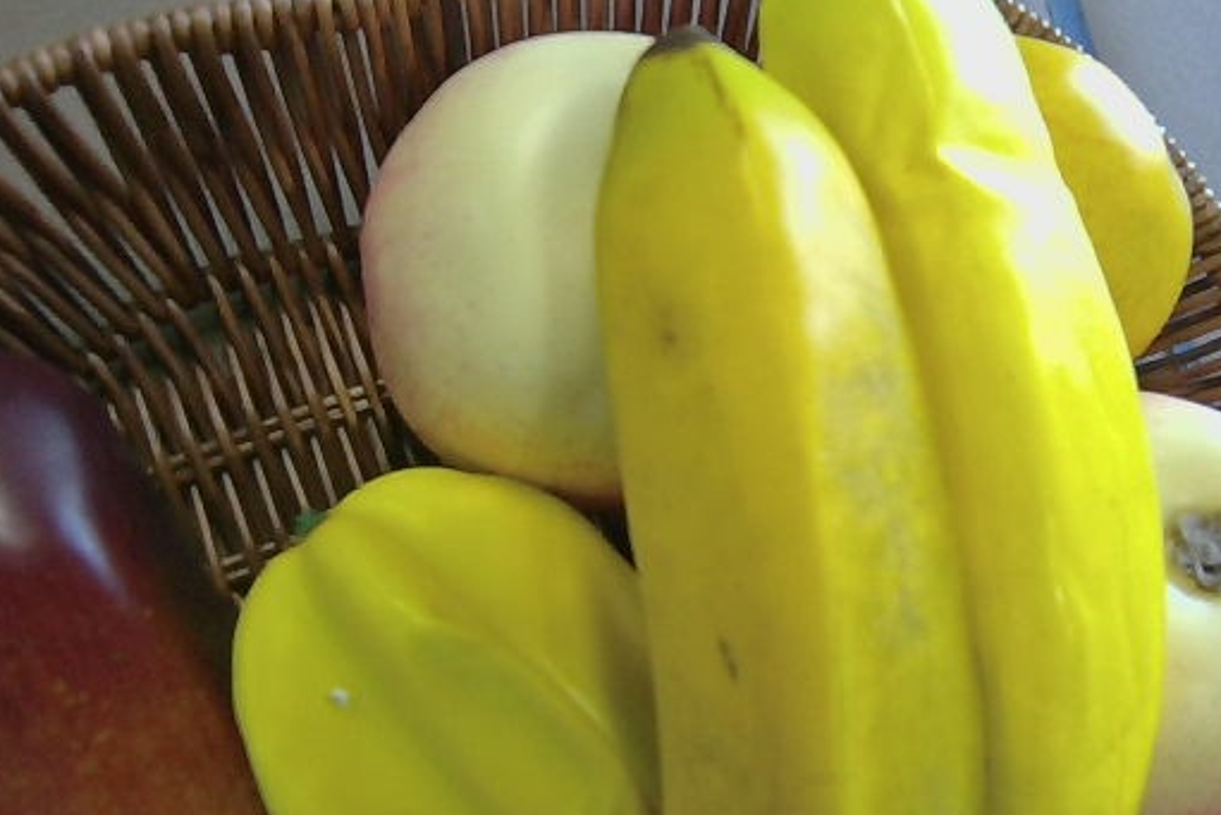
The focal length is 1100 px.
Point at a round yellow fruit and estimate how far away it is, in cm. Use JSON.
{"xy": [1119, 173], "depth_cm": 18.8}
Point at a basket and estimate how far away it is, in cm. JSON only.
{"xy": [125, 204], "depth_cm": 20.1}
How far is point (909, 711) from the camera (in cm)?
12.9
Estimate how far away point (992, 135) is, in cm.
14.5
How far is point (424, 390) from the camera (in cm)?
17.6
